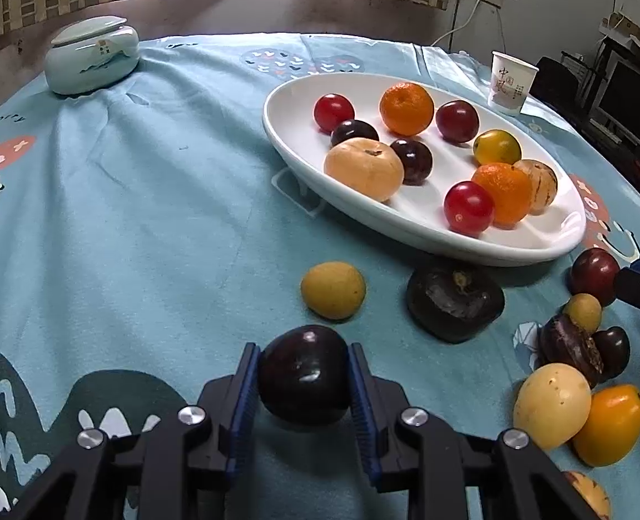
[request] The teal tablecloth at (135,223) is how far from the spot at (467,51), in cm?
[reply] About 130.3 centimeters apart.
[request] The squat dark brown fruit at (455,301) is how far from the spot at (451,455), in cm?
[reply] About 8.9 centimeters apart.
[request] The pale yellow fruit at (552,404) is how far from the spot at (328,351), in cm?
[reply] About 9.5 centimeters apart.
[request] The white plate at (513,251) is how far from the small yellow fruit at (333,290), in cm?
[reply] About 9.0 centimeters apart.
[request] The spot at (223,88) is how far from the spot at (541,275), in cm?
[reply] About 33.7 centimeters apart.
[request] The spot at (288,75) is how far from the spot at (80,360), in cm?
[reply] About 37.7 centimeters apart.
